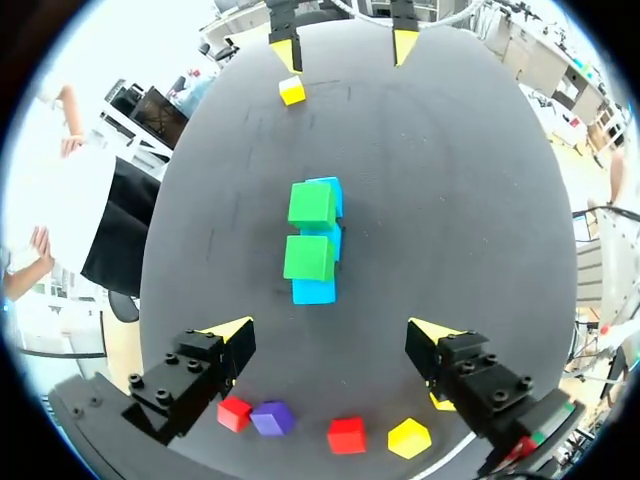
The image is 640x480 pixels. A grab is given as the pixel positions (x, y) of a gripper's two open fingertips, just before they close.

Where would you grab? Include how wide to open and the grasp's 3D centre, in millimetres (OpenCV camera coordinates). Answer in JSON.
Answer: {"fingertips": [[278, 100], [310, 89]], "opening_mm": 52, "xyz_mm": [-53, -224, 253]}

